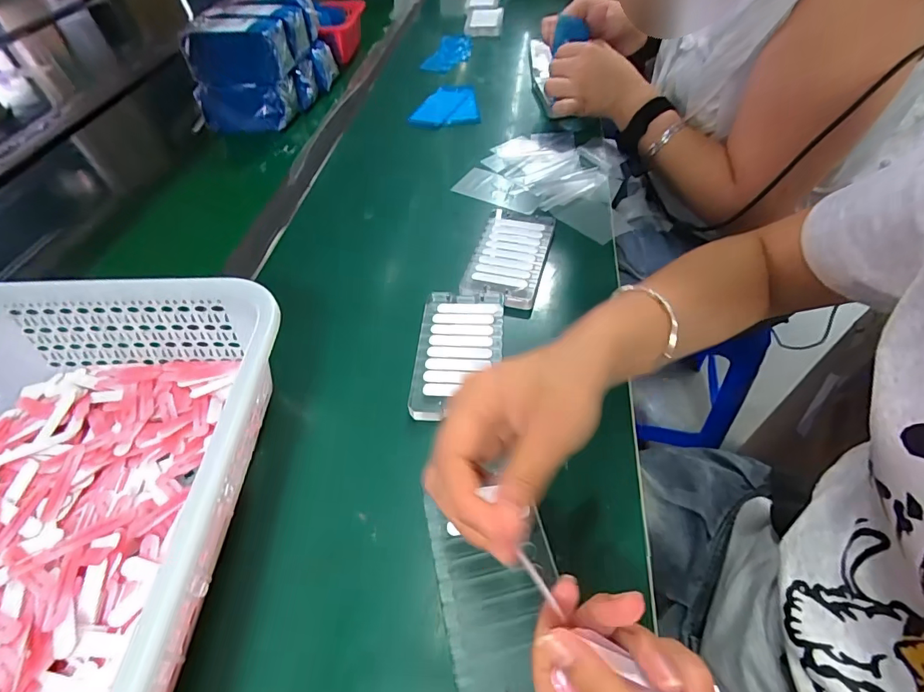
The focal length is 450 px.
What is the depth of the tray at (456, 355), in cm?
36.5
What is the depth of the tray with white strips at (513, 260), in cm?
44.1
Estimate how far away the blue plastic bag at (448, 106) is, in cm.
65.7
